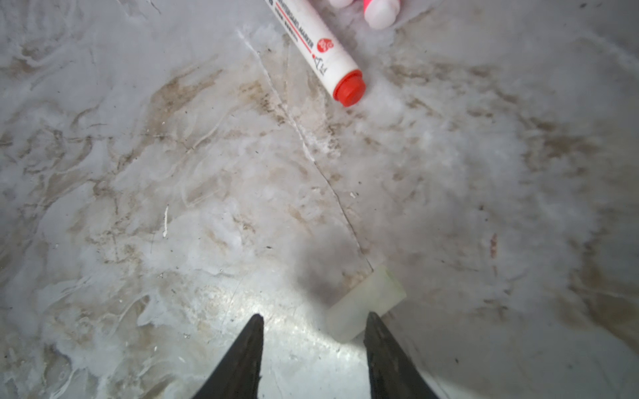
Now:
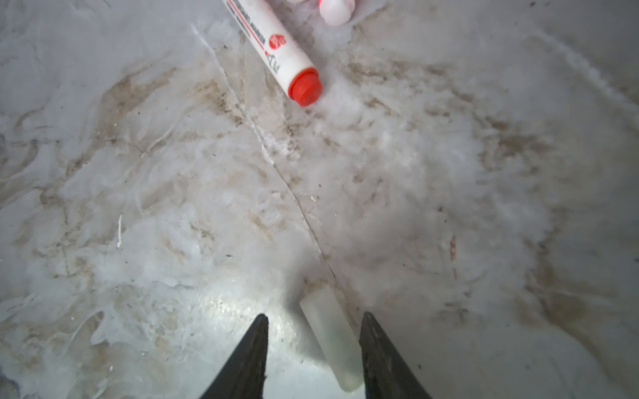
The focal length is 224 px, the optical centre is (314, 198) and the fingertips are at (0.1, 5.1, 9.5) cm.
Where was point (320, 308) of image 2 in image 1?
[356, 300]
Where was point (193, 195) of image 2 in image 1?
[236, 189]
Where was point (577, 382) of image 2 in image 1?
[623, 384]
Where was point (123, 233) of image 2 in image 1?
[169, 224]
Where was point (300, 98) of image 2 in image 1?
[344, 99]
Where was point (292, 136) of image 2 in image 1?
[333, 135]
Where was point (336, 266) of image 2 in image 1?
[374, 260]
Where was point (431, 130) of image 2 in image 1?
[473, 131]
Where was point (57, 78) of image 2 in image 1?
[111, 80]
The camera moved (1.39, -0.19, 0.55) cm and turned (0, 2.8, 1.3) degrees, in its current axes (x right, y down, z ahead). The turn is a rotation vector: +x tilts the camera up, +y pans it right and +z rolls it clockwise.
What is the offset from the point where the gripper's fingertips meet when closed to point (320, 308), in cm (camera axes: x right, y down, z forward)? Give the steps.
Same point in image 1: (356, 300)
Lens distortion: small
Corrected for the turn = (356, 300) rotated by (0, -2.8, -1.3) degrees = (347, 298)
Shift in x = 347 - 320 = 27 px
Pixels from centre = 347 - 314 = 33 px
Depth = (focal length * move right - pixels from centre * move ahead) / shift = (224 * 1.39 - 33 * 0.55) / 27 = (311.36 - 18.15) / 27 = 293.21 / 27 = 10.9 cm
Right of the camera ≈ 0.3 cm
Down from the camera ≈ 5.0 cm
From the fingertips = (right, down, depth) - fingertips = (0.3, 5.0, 10.9) - (0.1, 5.1, 9.5) = (0.2, -0.1, 1.4) cm
Between the fingers? maybe
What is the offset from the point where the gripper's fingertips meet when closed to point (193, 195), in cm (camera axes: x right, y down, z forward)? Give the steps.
Same point in image 1: (236, 189)
Lens distortion: small
Corrected for the turn = (236, 189) rotated by (0, -2.8, -1.3) degrees = (223, 191)
Shift in x = 223 - 193 = 30 px
Pixels from centre = 223 - 314 = -91 px
Depth = (focal length * move right - pixels from centre * move ahead) / shift = (224 * 1.39 - (-91) * 0.55) / 30 = (311.36 - (-50.05)) / 30 = 361.41 / 30 = 12.0 cm
Right of the camera = (x - centre x) * depth / focal length = (193 - 314) * 12.0 / 224 = -6.5 cm
Down from the camera = (y - centre y) * depth / focal length = (195 - 198) * 12.0 / 224 = -0.2 cm
From the fingertips = (right, down, depth) - fingertips = (-6.5, -0.2, 12.0) - (0.1, 5.1, 9.5) = (-6.6, -5.3, 2.5) cm
Between the fingers? no
